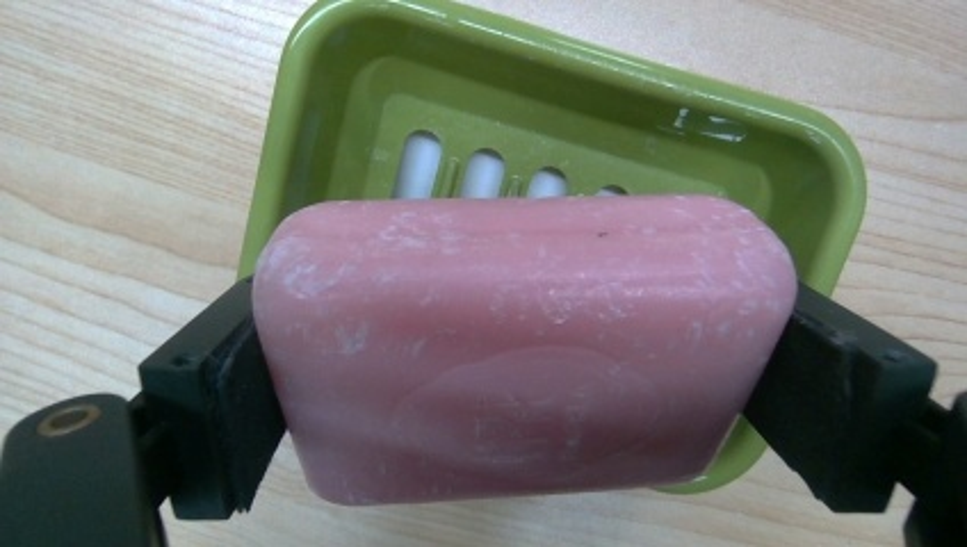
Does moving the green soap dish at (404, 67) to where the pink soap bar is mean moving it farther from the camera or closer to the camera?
closer
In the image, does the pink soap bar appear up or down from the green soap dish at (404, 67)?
down
